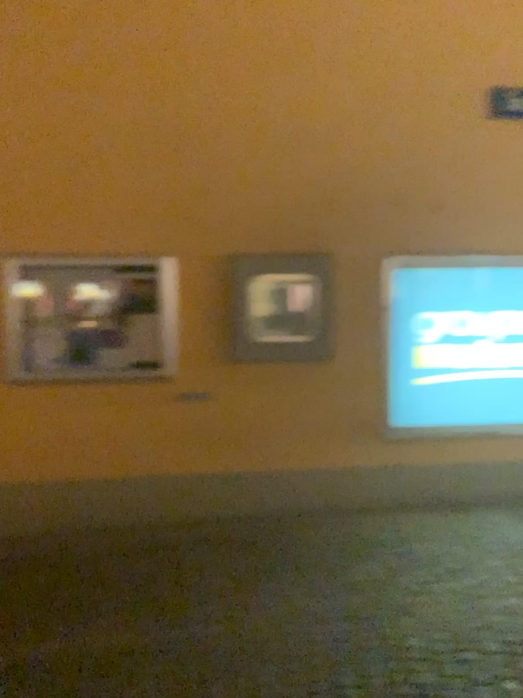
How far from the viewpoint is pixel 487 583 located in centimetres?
378

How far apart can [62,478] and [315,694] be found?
8.31ft

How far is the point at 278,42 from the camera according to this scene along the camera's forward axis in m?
4.75

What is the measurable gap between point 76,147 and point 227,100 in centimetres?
102

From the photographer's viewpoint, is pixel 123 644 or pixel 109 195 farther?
pixel 109 195

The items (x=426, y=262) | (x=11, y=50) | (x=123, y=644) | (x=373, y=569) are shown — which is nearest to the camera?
(x=123, y=644)

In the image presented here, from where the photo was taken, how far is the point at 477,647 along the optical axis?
10.3 ft

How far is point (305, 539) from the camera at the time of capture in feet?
14.7

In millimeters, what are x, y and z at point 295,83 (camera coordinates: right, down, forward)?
(222, -1730, 4793)

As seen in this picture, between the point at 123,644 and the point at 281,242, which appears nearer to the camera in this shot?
the point at 123,644

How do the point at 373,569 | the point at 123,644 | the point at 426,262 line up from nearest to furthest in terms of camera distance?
the point at 123,644, the point at 373,569, the point at 426,262

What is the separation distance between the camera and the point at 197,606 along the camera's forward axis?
11.9 ft

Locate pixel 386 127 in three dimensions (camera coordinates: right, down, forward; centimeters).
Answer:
(84, -148, 491)

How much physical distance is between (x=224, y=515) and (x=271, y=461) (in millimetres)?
484

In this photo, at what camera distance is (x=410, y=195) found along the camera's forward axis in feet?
16.3

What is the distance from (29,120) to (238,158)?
4.34 ft

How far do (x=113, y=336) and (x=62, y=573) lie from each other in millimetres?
1498

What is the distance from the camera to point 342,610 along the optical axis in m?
3.52

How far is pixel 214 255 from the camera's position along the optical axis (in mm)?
4806

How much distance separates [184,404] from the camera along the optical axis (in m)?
4.85

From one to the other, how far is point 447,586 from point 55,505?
8.30 feet

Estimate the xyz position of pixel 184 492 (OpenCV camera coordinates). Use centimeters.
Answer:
(-52, 97, 490)

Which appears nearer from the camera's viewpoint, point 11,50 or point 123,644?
point 123,644
